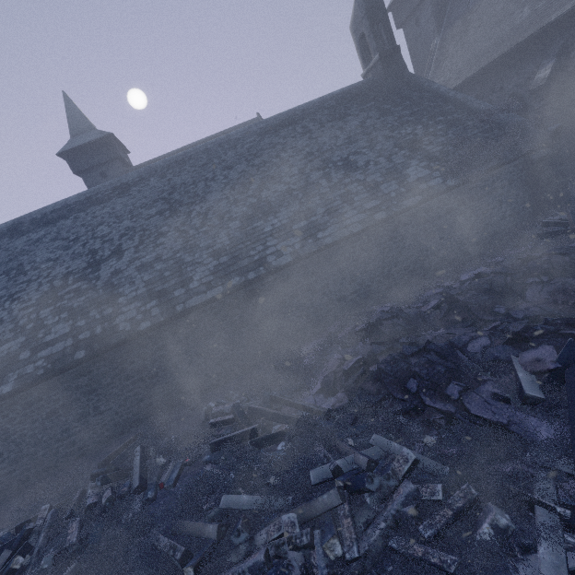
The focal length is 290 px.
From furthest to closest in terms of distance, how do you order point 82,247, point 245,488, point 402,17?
1. point 402,17
2. point 82,247
3. point 245,488

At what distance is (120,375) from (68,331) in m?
2.23

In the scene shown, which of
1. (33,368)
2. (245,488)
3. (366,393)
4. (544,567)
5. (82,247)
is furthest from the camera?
(82,247)

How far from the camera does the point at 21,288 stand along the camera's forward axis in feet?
36.3

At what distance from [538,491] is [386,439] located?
6.06 ft

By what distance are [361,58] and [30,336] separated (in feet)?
65.7

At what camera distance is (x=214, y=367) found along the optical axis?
9839mm

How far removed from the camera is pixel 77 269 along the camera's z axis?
11113 millimetres

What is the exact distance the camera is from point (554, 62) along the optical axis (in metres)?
12.9

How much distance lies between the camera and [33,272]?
11.5m

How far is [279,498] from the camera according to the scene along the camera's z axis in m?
4.59

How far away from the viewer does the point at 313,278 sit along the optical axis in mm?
10105

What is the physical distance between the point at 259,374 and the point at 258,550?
518cm

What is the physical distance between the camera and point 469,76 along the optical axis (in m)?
16.4

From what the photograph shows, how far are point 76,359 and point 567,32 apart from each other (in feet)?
73.9

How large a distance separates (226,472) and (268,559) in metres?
2.45

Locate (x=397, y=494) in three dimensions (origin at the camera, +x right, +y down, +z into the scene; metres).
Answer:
(1.41, 2.65, 3.78)

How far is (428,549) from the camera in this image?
3249 millimetres

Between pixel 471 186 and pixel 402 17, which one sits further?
pixel 402 17

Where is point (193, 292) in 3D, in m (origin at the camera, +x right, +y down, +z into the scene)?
(-3.02, 0.16, 9.57)

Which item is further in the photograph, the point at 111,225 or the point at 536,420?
the point at 111,225

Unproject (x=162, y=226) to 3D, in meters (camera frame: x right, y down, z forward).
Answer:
(-4.94, -2.43, 11.69)

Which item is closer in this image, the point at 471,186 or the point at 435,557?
the point at 435,557
